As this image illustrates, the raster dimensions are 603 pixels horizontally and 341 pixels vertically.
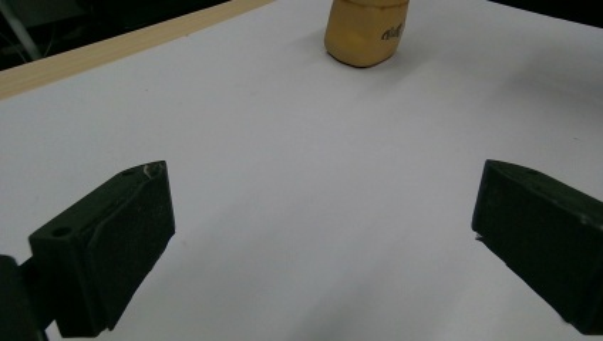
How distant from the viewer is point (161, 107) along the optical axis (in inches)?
10.32

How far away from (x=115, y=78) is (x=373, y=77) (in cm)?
24.7

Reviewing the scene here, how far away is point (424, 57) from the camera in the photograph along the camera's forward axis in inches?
13.38

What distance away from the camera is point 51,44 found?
1.364 meters

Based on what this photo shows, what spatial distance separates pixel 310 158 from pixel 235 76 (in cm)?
13.1

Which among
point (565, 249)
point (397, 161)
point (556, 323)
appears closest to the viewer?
point (565, 249)

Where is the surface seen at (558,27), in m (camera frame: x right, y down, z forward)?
(0.342, -0.191, 0.409)

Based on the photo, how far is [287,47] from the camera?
343 mm

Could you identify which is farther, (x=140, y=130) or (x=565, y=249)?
(x=140, y=130)

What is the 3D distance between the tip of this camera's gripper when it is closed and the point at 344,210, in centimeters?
8.7

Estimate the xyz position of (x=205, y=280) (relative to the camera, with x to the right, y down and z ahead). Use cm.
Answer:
(-5.1, 5.8, 16.3)

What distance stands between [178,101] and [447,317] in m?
0.253

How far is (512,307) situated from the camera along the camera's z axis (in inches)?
6.28

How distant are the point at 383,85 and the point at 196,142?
0.181m

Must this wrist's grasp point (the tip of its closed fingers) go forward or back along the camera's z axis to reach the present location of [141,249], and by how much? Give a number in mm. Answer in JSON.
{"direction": "back", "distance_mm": 35}

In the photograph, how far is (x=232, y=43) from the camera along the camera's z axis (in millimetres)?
346

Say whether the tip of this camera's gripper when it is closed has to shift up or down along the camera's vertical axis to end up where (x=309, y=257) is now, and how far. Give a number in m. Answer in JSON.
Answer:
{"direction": "down", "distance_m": 0.042}

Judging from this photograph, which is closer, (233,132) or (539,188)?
(539,188)

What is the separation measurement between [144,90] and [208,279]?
0.646ft

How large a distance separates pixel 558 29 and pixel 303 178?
435 millimetres

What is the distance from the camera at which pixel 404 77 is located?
12.18 inches

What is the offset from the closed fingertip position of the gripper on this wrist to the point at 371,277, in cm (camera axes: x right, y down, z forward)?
(2.9, 5.1, 5.4)

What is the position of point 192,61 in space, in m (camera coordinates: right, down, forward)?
(-0.112, -0.112, 0.316)

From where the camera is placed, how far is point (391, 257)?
0.579 feet

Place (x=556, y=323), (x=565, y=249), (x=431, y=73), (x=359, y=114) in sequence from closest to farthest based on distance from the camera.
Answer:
1. (x=565, y=249)
2. (x=556, y=323)
3. (x=359, y=114)
4. (x=431, y=73)

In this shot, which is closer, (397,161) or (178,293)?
(178,293)

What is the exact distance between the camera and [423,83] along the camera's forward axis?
0.304m
